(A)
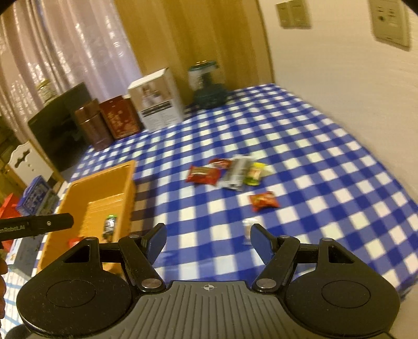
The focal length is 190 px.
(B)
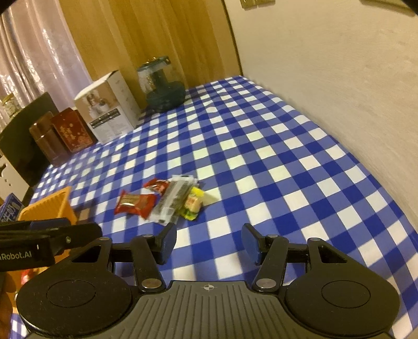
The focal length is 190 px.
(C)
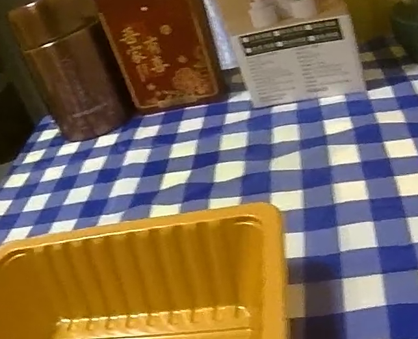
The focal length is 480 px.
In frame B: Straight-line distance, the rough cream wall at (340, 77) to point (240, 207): 25.7 cm.
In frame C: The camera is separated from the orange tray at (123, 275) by 33.2 cm.
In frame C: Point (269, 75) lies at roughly 54.1 cm from the camera.
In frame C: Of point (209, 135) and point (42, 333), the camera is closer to point (42, 333).
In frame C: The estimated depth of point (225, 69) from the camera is 63.0 cm.
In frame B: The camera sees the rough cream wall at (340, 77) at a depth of 22.2 cm.
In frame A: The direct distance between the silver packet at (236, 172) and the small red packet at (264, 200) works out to 8.3 cm.
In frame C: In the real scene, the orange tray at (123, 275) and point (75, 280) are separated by 3.8 cm, point to point.
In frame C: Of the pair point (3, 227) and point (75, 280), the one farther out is point (3, 227).
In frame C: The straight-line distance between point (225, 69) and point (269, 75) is 10.3 cm.
